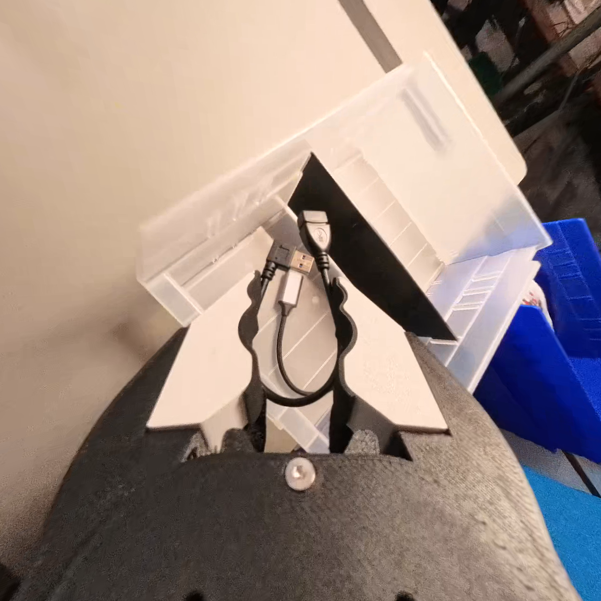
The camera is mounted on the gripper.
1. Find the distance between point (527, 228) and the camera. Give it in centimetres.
24.8 cm
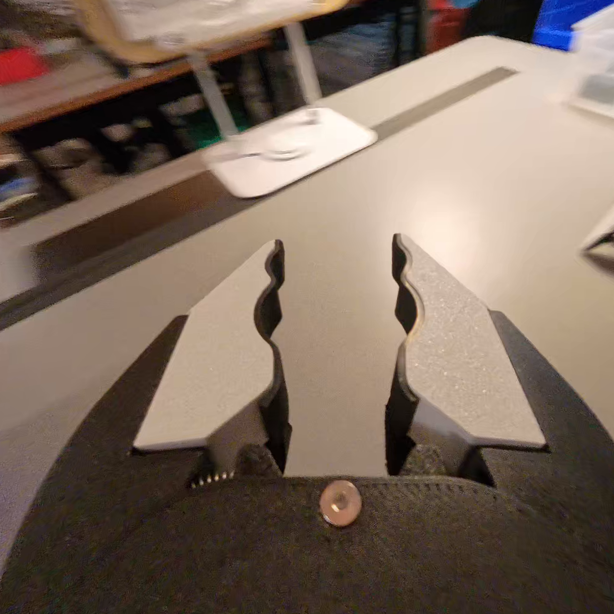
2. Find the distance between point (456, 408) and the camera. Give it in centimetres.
6.8 cm
